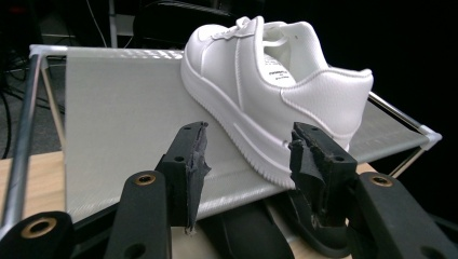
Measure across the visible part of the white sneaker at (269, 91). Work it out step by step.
Physical span ≈ 12.3 cm
Opposite edges: (226, 129), (320, 48)
Span in the image = √((320 − 226)² + (129 − 48)²) = 124 px
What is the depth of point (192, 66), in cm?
28.3
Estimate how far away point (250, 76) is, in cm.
20.7
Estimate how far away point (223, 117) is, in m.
0.24
